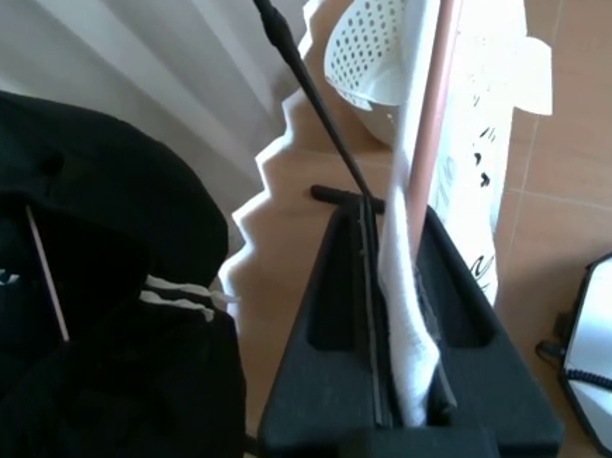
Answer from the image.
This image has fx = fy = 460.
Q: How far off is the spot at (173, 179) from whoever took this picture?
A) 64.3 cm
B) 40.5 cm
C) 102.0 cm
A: A)
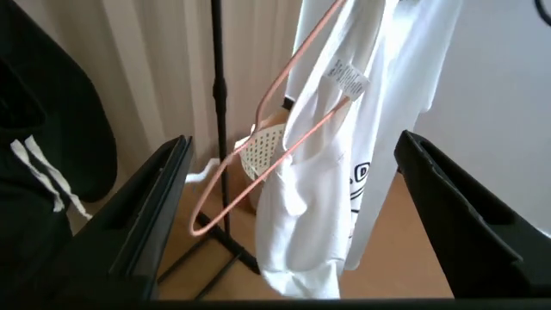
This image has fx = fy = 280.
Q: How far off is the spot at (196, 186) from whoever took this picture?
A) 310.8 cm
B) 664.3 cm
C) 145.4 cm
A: C)
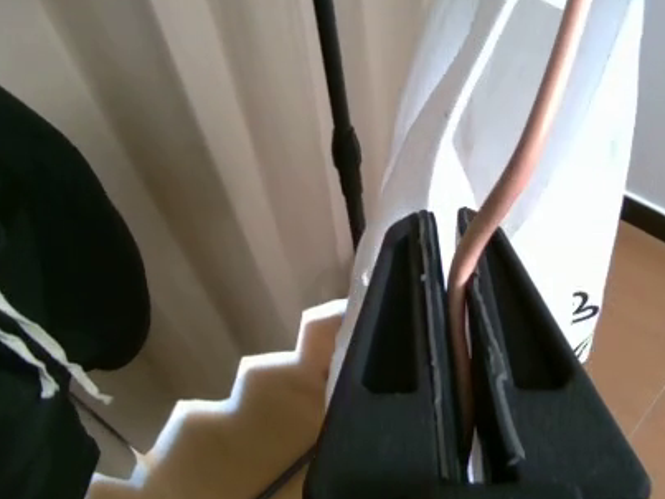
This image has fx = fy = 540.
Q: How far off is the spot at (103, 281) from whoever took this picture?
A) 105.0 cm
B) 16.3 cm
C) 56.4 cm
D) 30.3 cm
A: C)
